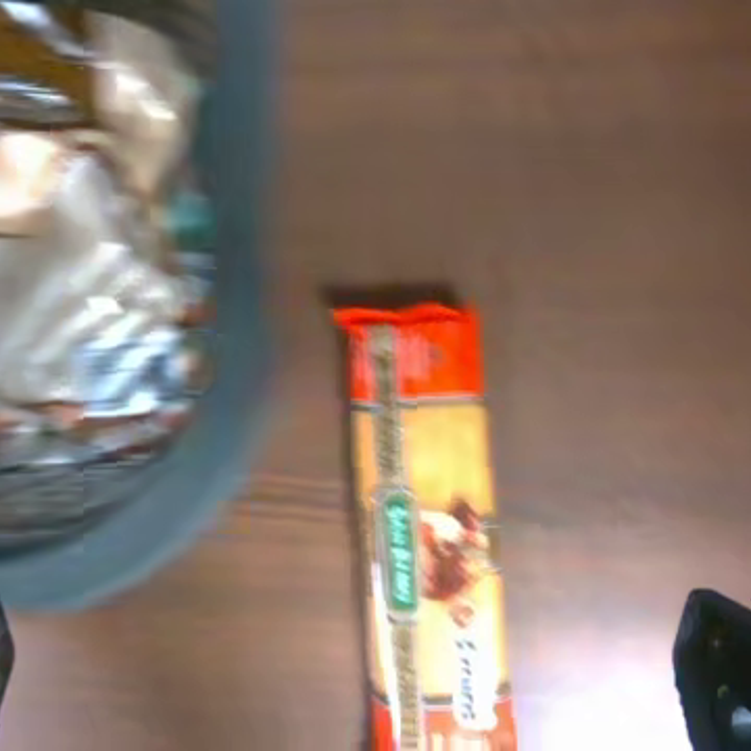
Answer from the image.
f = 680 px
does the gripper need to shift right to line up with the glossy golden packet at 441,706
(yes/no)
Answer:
yes
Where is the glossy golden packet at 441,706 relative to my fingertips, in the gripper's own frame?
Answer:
2.2 inches to the right / 11.0 inches down / 8.5 inches forward
